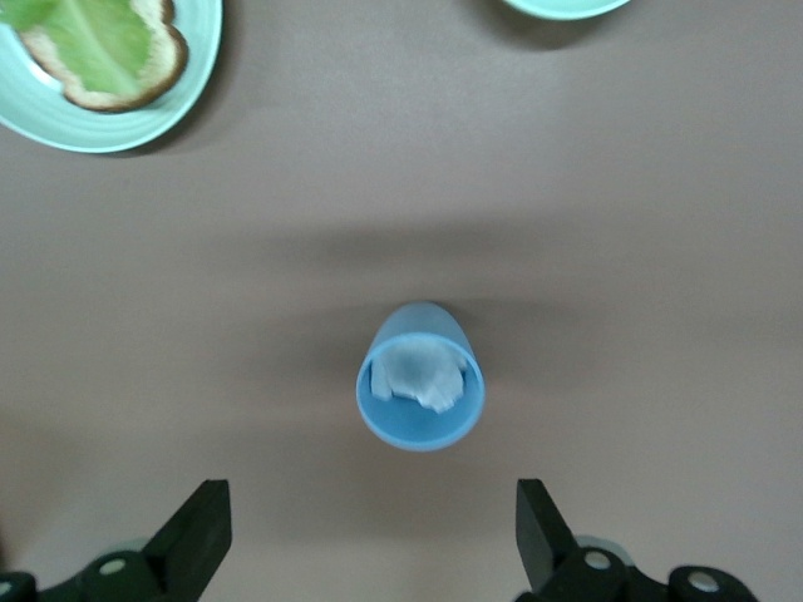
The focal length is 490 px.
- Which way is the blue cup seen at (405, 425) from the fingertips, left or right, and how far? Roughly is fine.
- right 10 millimeters
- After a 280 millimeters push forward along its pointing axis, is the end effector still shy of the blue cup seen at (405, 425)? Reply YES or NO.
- NO
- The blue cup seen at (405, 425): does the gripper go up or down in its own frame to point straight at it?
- down
